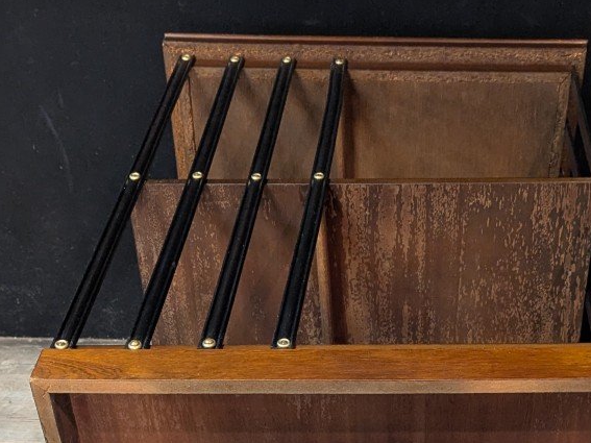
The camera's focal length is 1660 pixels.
(1) distance the wooden magazine rack at pixel (x=358, y=410) and the black metal rod at pixel (x=120, y=210)
Solution: Around 0.9 ft, point to point.
(2) Verify: width of the black metal rod at pixel (x=120, y=210) > 0.095 ft? Write 1 for yes and 0 for no.
Solution: 0
